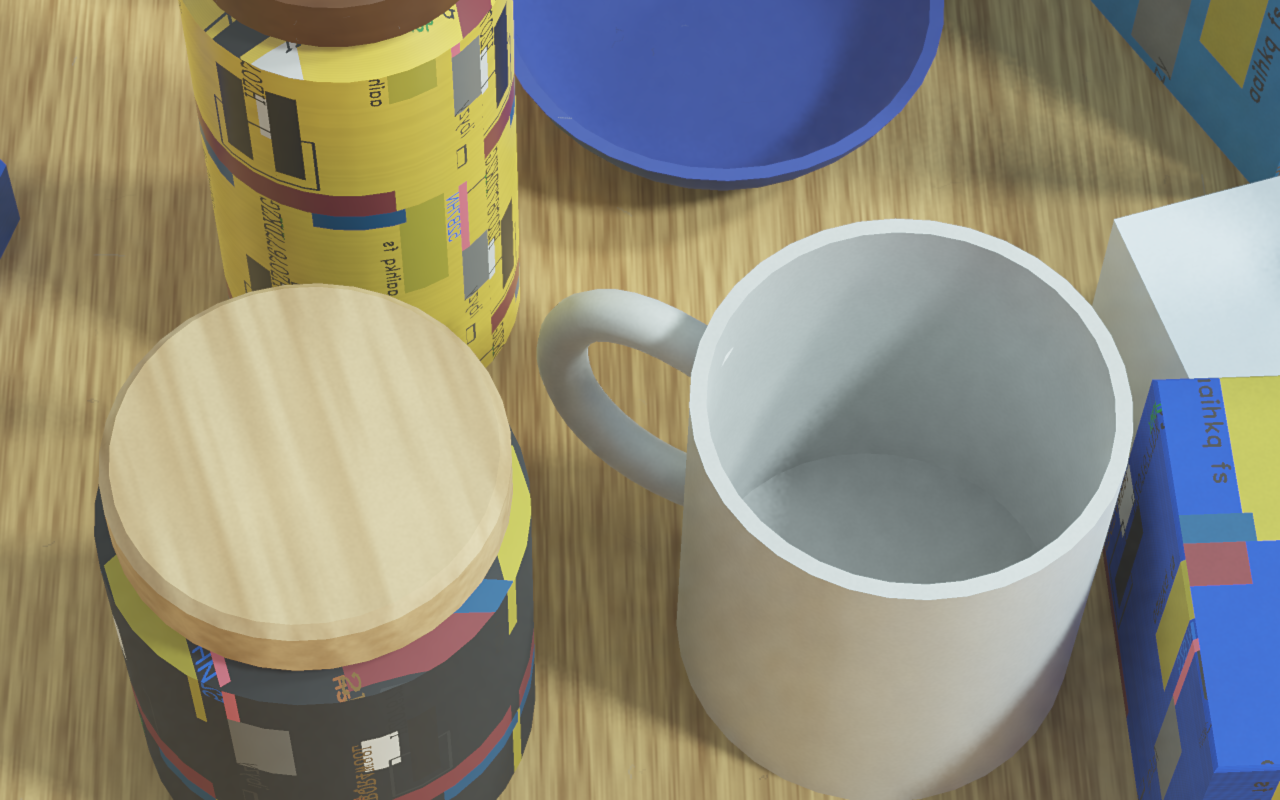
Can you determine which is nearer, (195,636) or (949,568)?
(195,636)

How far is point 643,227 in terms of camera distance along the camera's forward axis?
696mm

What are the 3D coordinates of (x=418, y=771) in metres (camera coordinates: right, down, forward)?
(-0.040, 0.067, 0.580)

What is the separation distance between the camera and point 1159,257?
25.03 inches

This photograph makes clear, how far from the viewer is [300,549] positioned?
1.768 feet

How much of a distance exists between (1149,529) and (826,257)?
8.0 centimetres

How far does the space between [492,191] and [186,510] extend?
0.359 ft

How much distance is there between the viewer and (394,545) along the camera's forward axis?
0.54 meters

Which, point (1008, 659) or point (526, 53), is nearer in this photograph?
point (1008, 659)

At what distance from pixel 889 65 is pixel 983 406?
0.326 feet

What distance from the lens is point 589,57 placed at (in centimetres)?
71.2

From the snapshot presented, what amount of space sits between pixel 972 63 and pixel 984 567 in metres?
0.13

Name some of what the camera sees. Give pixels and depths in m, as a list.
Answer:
- mug [878, 470]: 0.661 m

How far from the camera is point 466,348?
0.56m

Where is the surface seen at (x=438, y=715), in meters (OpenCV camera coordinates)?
(-0.035, 0.055, 0.567)

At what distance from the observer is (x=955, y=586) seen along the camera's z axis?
556 millimetres

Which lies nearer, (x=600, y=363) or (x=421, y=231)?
(x=421, y=231)

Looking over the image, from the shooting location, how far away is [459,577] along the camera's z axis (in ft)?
1.77
